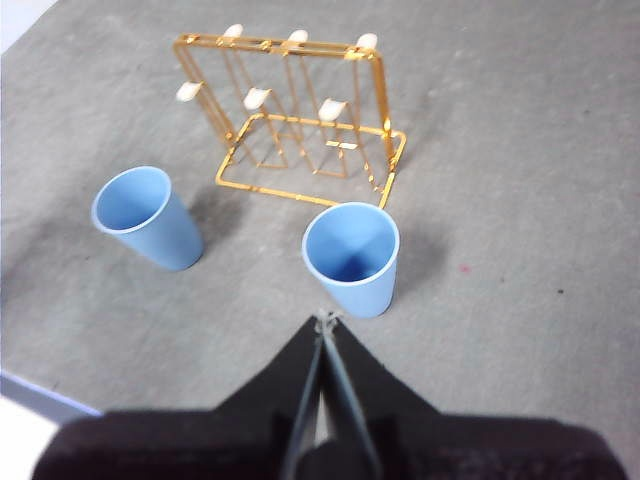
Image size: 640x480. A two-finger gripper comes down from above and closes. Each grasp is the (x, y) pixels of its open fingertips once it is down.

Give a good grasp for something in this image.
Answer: [[252, 79], [281, 57]]

